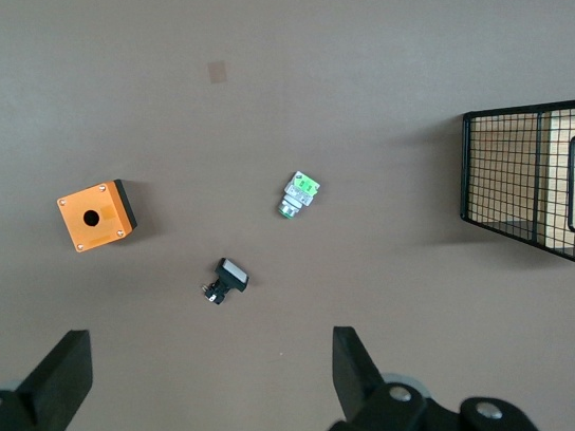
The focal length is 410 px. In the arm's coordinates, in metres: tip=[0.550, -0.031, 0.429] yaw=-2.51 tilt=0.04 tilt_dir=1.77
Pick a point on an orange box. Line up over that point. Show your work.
Orange box: at (94, 217)
Where the gripper would land: (237, 189)
Gap right in the image ~ -0.191 m
Gap up in the image ~ -0.025 m
Image right, in the arm's axes = (cos(yaw), sin(yaw)) = (cos(-2.51), sin(-2.51)) = (-0.807, -0.590)
Image up, in the arm's axes = (-sin(yaw), cos(yaw)) = (0.590, -0.807)
Move = gap right * image right + gap up * image up = -0.191 * (-0.807, -0.590) + (-0.025) * (0.590, -0.807) = (0.139, 0.133) m
Target = tip + move = (0.550, -0.031) + (0.139, 0.133) = (0.689, 0.102) m
Distance to move = sqrt(0.139**2 + 0.133**2) = 0.192 m
Lined up to begin with (within 0.02 m)? 0.192 >= 0.02, so no
